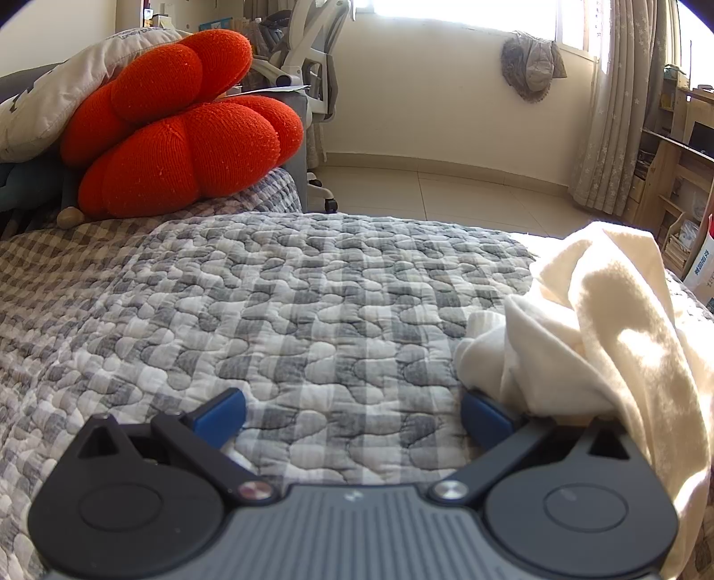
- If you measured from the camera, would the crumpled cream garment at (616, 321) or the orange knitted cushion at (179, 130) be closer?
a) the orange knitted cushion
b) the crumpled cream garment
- b
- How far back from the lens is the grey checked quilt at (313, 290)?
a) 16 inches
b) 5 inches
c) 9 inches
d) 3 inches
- c
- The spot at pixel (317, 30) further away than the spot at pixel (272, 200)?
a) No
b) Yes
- b
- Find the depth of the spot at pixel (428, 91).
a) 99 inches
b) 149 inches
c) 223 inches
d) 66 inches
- d
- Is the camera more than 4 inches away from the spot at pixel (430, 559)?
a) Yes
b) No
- b
